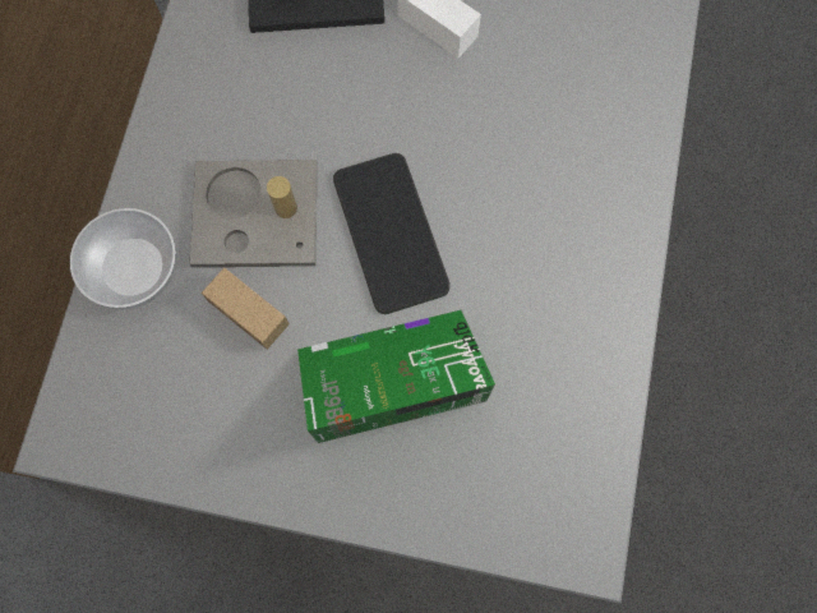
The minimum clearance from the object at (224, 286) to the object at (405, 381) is 2.1 centimetres.
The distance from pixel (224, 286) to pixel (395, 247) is 16.3 centimetres.
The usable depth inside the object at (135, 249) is 2.8 centimetres.
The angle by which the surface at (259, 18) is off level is 1°.
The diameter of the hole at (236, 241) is 2.4 centimetres.
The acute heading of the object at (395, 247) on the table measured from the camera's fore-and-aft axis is 18°.
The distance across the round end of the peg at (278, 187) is 2.2 centimetres.
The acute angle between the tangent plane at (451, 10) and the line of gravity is 90°.
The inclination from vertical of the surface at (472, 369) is 47°.
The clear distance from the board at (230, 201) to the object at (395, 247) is 1.6 centimetres.
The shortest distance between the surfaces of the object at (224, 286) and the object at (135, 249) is 3.3 centimetres.
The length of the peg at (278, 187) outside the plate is 4.9 centimetres.
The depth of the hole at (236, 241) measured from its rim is 0.8 centimetres.
